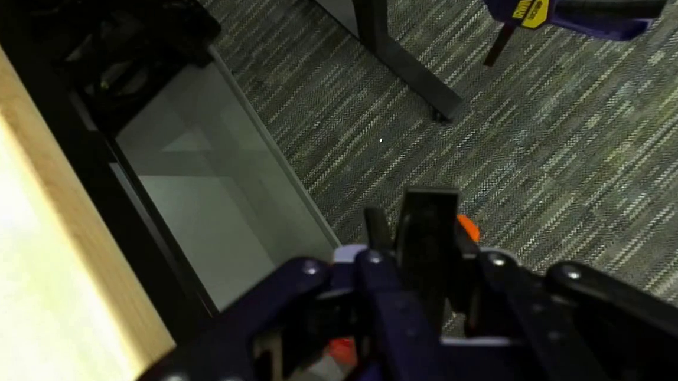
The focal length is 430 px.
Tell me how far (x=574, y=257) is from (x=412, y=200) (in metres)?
1.206

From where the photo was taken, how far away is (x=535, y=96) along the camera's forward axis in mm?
1206

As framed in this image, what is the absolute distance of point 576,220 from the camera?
46.32 inches

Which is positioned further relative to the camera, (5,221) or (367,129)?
(367,129)

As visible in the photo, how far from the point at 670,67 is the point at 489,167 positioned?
548mm

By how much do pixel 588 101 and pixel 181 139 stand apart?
122.3 centimetres

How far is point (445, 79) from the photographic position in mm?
1232

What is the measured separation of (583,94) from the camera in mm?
1197

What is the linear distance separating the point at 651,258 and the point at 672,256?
0.053 meters

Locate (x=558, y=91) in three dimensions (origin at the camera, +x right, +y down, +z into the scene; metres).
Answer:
(0.604, -0.273, 1.202)

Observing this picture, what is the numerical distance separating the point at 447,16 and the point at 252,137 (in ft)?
2.234

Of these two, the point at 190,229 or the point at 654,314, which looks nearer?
the point at 654,314

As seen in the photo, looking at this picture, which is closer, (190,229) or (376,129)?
(376,129)

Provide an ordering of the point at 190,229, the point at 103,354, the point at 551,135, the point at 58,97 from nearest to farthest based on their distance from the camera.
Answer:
the point at 103,354 < the point at 58,97 < the point at 551,135 < the point at 190,229

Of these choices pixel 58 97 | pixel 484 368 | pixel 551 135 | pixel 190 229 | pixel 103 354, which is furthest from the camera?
pixel 190 229

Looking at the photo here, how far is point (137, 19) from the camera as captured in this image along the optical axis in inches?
45.39

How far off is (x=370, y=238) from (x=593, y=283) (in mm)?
64

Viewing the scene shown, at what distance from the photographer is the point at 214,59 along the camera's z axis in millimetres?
1411

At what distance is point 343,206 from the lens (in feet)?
4.160

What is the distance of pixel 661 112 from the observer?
117.7 cm

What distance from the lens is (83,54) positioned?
129.4cm

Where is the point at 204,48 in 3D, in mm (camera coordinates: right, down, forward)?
(-432, -457, 1383)

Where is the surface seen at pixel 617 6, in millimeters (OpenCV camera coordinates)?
(224, -148, 352)
